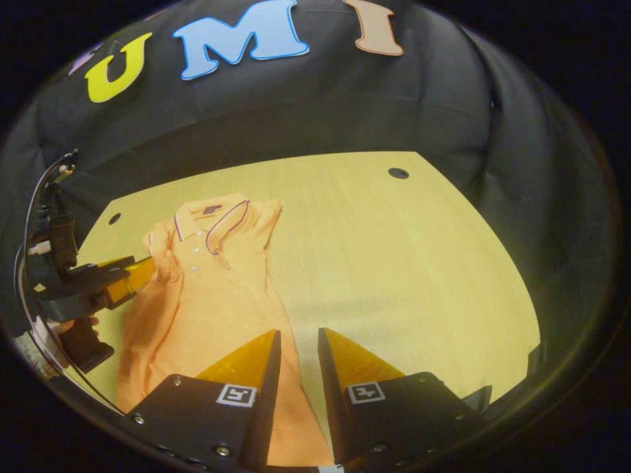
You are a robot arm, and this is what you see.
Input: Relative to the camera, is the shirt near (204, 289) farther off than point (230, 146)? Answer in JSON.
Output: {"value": false}
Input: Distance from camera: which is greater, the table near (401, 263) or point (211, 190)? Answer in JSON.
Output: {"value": "point (211, 190)"}
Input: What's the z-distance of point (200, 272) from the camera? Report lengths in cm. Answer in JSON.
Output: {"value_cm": 31.5}
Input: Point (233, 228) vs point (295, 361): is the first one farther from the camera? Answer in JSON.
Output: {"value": true}
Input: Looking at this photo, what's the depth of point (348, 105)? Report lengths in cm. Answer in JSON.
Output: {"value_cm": 48.5}
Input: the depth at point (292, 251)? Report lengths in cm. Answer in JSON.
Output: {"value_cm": 34.7}
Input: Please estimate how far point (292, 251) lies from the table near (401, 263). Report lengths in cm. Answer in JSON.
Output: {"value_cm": 18.2}
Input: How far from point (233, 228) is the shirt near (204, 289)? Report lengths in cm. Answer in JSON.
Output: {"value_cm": 13.0}
